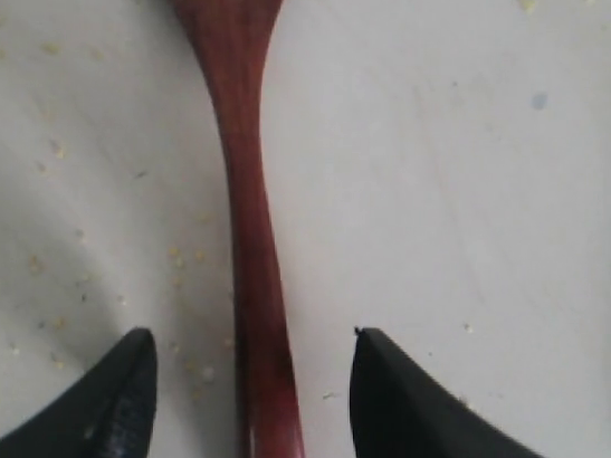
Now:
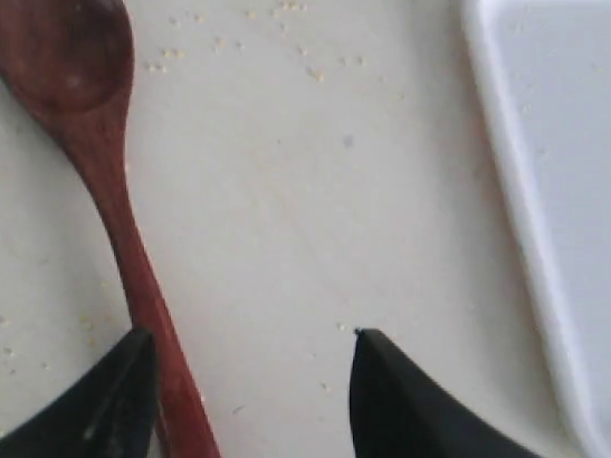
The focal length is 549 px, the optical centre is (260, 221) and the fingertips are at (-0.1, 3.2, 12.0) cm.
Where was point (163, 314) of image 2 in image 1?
[273, 274]
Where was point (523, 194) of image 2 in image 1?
out of view
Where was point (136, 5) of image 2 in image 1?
out of view
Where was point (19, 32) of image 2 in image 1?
out of view
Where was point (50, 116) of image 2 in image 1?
out of view
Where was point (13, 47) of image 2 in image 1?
out of view
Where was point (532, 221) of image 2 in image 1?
out of view
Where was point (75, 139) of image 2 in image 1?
[209, 30]
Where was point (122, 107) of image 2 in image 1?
out of view
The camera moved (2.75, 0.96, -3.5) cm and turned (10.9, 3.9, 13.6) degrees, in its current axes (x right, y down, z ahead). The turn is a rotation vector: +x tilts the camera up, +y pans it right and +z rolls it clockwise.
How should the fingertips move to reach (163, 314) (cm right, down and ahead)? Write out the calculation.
In image 1: (273, 274)
Lens distortion: small
Without the rotation = (273, 274) rotated by (-10.9, -3.9, -13.6) degrees = (261, 381)
Shift in x = 261 − 163 = 98 px
Pixels from centre = 261 − 260 = 1 px
Depth = (focal length × move right − pixels from centre × move ahead) ÷ shift = (549 × 2.75 − 1 × (-3.5)) ÷ 98 = (1509.75 − (-3.5)) ÷ 98 = 1513.25 ÷ 98 = 15.4 cm
Right of the camera = (x − centre x) × depth ÷ focal length = (163 − 260) × 15.4 ÷ 549 = -2.7 cm
Down from the camera = (y − centre y) × depth ÷ focal length = (314 − 221) × 15.4 ÷ 549 = 2.6 cm
From the fingertips = (right, down, depth) − fingertips = (-2.7, 2.6, 15.4) − (-0.1, 3.2, 12.0) = (-2.6, -0.6, 3.4) cm
Between the fingers? no
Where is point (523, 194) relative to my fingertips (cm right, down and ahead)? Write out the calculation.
In image 1: out of view, so can't triangulate
Depth ≈ 19.1 cm
Right of the camera = (x − centre x) × depth ÷ focal length = (523 − 260) × 19.1 ÷ 549 = 9.1 cm
Down from the camera = (y − centre y) × depth ÷ focal length = (194 − 221) × 19.1 ÷ 549 = -0.9 cm
From the fingertips = (right, down, depth) − fingertips = (9.1, -0.9, 19.1) − (-0.1, 3.2, 12.0) = (9.2, -4.1, 7.1) cm
Between the fingers? no
